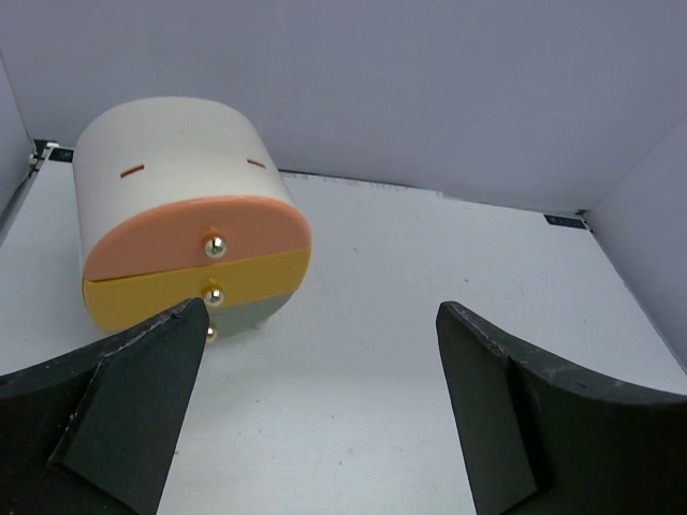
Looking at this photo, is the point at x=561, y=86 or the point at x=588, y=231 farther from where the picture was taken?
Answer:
I'd go with the point at x=588, y=231.
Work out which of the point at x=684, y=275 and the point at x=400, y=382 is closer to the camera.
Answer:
The point at x=400, y=382 is closer to the camera.
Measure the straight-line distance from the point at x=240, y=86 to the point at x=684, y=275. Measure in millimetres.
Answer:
They're about 894 mm apart.
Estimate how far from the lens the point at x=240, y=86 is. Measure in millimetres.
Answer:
About 684 mm.
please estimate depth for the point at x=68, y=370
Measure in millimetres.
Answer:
The point at x=68, y=370 sits about 84 mm away.
